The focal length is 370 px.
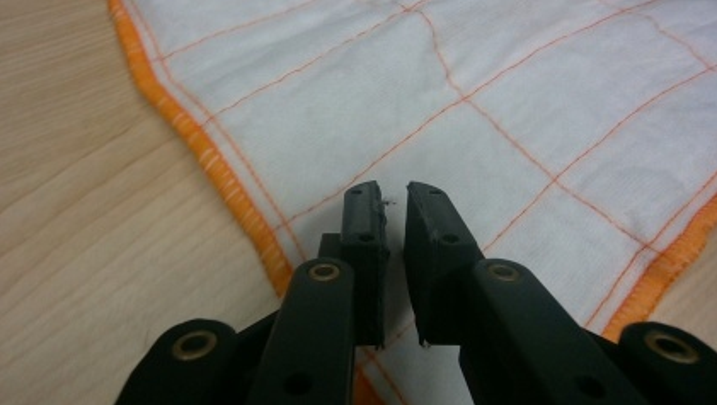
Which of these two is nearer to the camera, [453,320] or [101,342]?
[453,320]

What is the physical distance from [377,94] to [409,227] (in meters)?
0.068

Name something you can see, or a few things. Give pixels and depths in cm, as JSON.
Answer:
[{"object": "orange hem", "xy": [212, 169], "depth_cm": 12.5}]

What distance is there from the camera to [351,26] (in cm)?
16.0

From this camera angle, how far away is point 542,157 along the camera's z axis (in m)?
0.133

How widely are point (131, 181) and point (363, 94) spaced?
8.7 cm

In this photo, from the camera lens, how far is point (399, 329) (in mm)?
91

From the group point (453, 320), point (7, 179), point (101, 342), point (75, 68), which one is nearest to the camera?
point (453, 320)

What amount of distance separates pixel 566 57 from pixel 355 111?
96 mm

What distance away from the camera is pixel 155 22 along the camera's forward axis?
157mm

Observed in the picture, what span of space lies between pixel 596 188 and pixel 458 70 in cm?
6.8

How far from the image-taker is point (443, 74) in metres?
0.149

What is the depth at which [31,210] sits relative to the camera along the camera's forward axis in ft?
0.378

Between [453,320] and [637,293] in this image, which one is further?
[637,293]

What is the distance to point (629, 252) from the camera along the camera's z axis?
0.117 m

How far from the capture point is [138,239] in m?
0.112

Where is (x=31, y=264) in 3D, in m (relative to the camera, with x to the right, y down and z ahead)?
(-0.096, 0.018, 0.107)

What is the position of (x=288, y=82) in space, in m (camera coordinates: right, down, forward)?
(-0.027, -0.047, 0.144)
